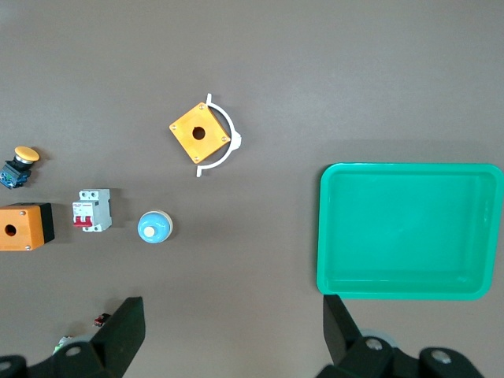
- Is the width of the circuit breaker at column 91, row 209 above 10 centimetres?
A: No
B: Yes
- A
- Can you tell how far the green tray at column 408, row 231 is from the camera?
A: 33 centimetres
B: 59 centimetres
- B
